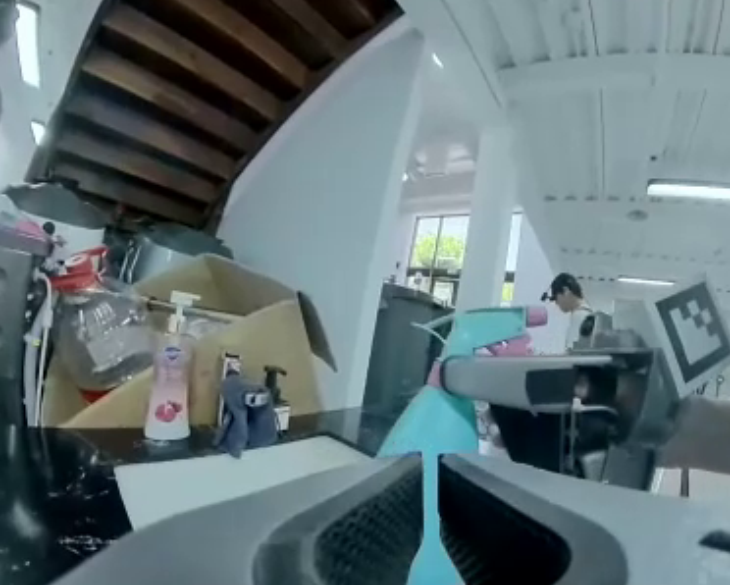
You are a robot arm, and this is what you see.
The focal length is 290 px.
Which would the camera see as farther away: the bottle at (x=477, y=334) or the spot at pixel (x=605, y=173)? Answer in a sentence.
It would be the spot at pixel (x=605, y=173).
How far does the spot at pixel (x=205, y=315) lie from the point of view of this shot? Tell me briefly.
Somewhere near 0.761 m.
How far into the scene is the spot at pixel (x=340, y=377), counting from the camera? Tell me briefly.
Somewhere near 1.149 m.
When you look at this picture and think about how far things are from the camera, which would you say is nearer, the spot at pixel (x=326, y=419) or the spot at pixel (x=638, y=252)? Tell me briefly.
Should be the spot at pixel (x=326, y=419).
In this picture, how far from the camera is the spot at pixel (x=503, y=224)? Tell me briefly.
Somewhere near 1.726 m.
How far off is the bottle at (x=477, y=334) from the spot at pixel (x=503, y=224)? Tell me briefly.
Roughly 1.796 m in a straight line.
In this picture, how far from the camera is the spot at pixel (x=338, y=319)? Answer in a sentence.
The camera is 1.225 m from the spot at pixel (x=338, y=319).
I need the actual distance from the spot at pixel (x=605, y=173) to the spot at pixel (x=638, y=252), not the on-screen one. Answer in a sentence.
It comes to 1.884 m.
